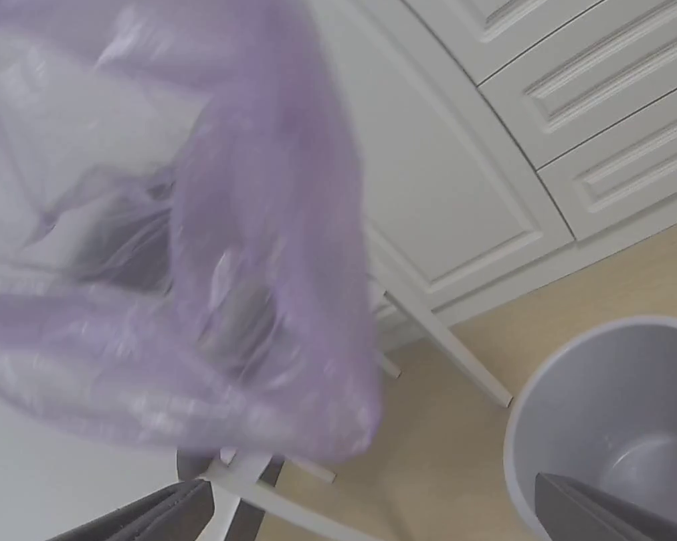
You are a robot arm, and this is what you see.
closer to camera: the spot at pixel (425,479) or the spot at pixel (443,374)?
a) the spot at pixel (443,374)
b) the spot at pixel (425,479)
b)
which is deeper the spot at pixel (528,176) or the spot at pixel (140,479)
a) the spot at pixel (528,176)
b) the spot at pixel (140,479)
b)
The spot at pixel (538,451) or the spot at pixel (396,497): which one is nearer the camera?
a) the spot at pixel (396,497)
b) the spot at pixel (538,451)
b)
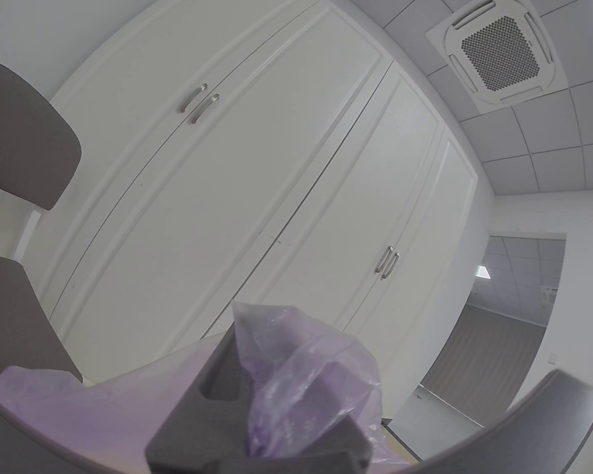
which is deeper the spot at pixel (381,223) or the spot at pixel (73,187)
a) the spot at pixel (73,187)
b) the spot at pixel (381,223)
b)
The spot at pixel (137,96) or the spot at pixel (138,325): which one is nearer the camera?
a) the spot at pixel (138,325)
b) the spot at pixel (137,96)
b)
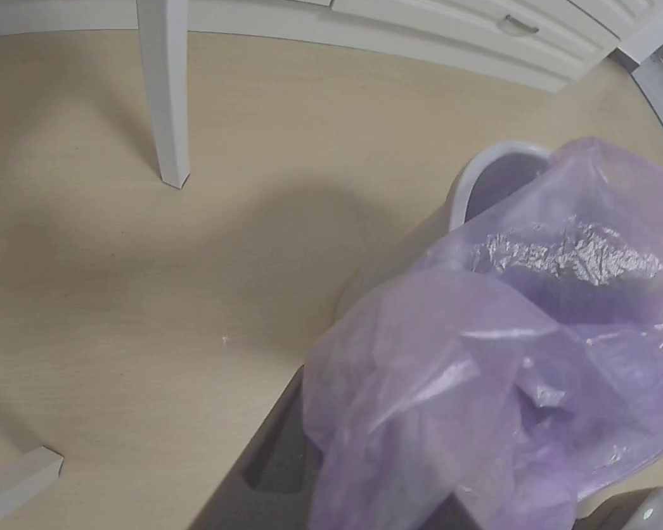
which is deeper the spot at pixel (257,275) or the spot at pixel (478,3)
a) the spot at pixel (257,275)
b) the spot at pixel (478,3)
b)
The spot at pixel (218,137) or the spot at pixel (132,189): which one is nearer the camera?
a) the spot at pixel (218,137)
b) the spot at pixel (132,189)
b)
